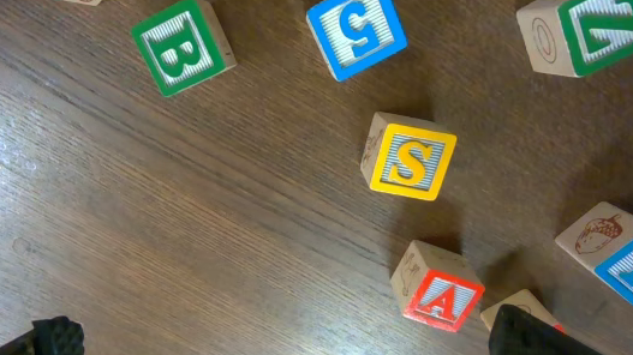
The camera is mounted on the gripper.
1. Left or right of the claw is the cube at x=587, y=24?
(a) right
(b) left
a
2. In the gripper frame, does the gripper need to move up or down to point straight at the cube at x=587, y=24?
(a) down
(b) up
b
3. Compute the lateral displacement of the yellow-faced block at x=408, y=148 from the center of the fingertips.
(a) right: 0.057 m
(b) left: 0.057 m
a
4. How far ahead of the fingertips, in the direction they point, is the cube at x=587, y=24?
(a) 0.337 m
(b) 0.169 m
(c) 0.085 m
c
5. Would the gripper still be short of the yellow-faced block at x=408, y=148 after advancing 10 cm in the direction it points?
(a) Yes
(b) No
b
